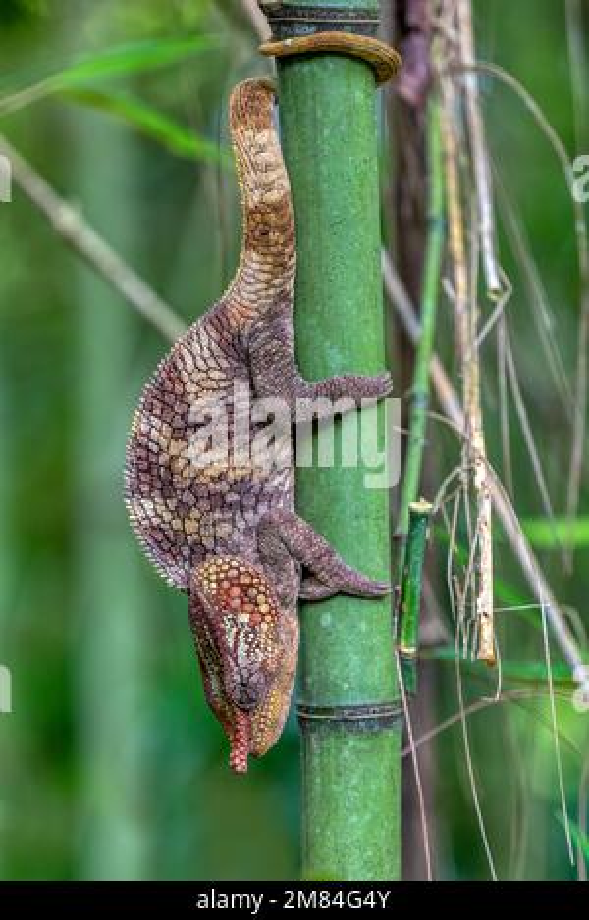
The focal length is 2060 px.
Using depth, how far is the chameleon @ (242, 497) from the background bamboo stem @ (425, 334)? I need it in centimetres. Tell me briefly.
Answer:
Around 8.2cm.
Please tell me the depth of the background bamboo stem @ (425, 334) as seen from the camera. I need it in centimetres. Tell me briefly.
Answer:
54.3cm.
